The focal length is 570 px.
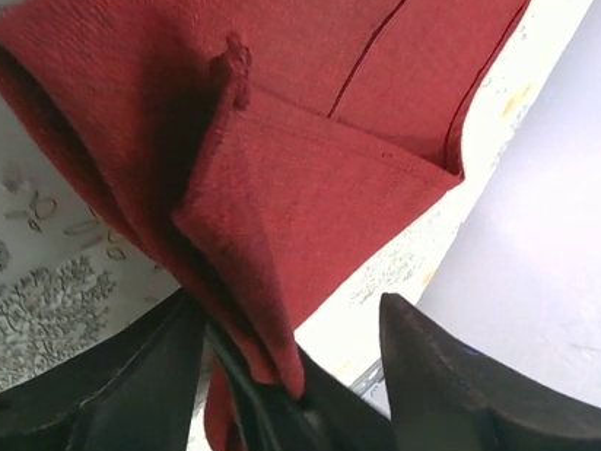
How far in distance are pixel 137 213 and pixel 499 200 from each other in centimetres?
60.8

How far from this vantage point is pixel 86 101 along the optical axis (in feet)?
0.362

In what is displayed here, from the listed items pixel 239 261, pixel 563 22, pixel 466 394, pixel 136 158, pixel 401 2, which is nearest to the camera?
pixel 466 394

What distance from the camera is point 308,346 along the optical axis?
1.295 feet

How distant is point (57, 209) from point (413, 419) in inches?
3.63

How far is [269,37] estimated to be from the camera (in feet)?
0.527

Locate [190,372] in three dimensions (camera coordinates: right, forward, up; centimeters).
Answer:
(-2.6, 13.4, -3.5)

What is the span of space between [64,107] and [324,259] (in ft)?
0.559

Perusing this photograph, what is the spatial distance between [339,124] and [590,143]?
50.5 centimetres

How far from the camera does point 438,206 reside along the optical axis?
1.618ft

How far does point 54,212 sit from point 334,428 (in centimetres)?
10.6

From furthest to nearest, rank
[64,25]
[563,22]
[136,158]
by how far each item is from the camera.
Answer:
1. [563,22]
2. [136,158]
3. [64,25]

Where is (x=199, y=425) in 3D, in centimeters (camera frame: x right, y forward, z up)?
(-5.4, 30.1, -10.6)

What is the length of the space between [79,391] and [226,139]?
6.7 cm

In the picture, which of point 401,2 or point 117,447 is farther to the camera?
point 401,2

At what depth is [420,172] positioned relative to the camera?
0.291 meters

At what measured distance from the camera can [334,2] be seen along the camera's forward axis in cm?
17.7

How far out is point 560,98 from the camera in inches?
24.40

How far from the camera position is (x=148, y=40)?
4.66 inches

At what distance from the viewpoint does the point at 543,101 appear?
628 mm

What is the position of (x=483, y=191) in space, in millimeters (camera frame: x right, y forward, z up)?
(216, 678, 39)

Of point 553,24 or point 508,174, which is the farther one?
point 508,174

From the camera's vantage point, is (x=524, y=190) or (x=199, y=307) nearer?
(x=199, y=307)
